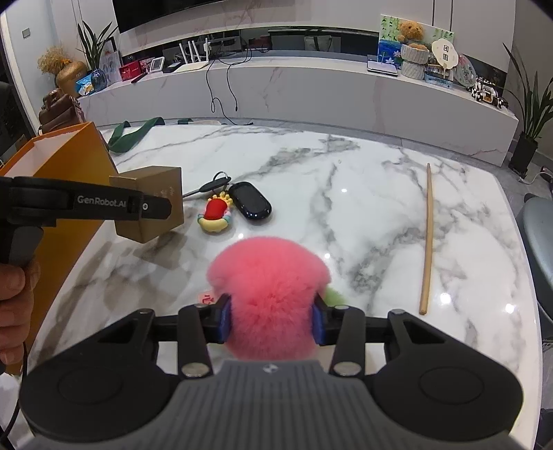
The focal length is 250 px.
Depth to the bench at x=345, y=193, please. about 11in
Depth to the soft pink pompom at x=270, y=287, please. about 4in
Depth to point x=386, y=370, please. about 2in
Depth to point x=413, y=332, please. about 3in
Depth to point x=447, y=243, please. about 9in
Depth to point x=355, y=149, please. about 13in
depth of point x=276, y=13 about 40in
